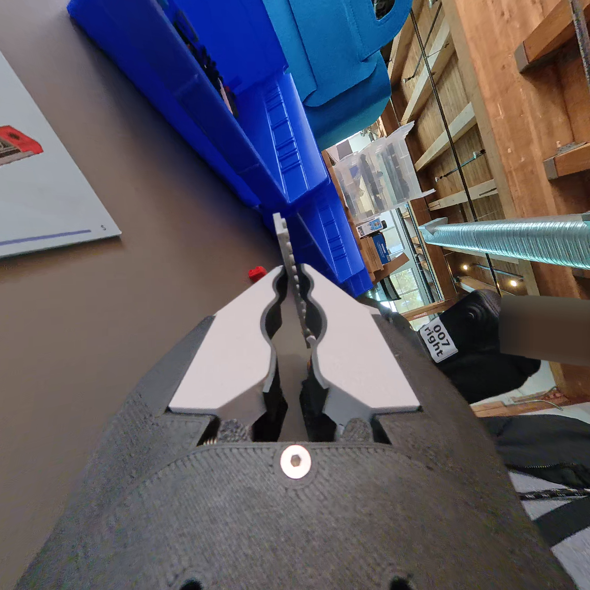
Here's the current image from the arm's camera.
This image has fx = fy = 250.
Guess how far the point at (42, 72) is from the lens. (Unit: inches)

Around 4.7in

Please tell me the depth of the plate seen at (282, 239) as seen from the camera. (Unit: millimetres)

Around 111mm

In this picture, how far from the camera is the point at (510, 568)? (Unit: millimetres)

Around 38mm

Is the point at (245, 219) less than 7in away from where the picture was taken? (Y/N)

N

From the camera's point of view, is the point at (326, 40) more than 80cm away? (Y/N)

N

